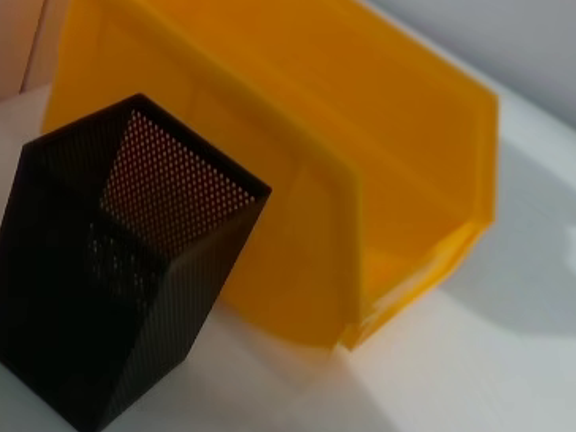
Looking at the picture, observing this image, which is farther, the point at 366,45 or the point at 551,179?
the point at 551,179

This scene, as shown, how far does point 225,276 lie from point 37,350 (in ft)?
0.27

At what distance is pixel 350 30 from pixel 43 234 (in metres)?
0.23

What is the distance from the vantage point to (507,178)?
0.69 m

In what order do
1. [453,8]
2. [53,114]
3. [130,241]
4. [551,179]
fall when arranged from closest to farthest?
[130,241] → [53,114] → [551,179] → [453,8]

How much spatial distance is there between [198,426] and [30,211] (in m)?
0.13

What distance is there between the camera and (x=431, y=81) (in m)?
0.51

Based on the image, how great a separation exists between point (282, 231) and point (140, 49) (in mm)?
105

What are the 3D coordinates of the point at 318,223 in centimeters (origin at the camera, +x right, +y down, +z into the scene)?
(1.3, 0.3, 41.7)

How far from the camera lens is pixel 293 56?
0.54m

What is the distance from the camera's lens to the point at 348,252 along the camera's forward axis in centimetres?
41.1

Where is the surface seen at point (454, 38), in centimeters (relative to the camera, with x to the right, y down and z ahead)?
(14.1, -15.1, 84.2)

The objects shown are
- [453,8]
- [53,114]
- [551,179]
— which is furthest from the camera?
[453,8]

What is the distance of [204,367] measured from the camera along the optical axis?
442 mm

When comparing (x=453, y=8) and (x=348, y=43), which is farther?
(x=453, y=8)

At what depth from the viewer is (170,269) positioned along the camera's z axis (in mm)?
331

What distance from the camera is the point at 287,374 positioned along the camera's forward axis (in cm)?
46.1

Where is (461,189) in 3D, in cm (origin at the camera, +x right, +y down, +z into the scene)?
(9.0, -1.4, 51.6)

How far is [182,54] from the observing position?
0.42 meters

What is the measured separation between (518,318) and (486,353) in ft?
0.15

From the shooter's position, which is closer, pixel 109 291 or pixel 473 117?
pixel 109 291

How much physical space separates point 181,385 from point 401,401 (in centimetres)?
11.5

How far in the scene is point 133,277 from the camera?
0.34m
